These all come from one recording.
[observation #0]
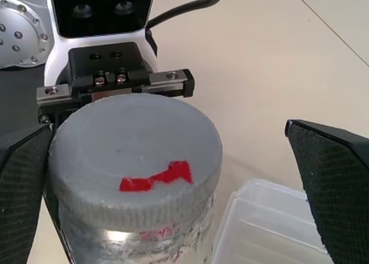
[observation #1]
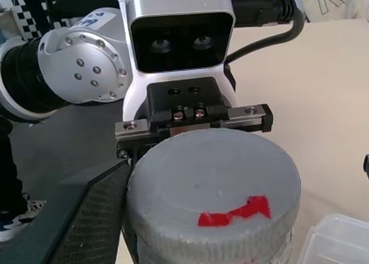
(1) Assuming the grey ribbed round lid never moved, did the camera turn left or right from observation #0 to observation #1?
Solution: left
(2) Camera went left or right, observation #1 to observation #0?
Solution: right
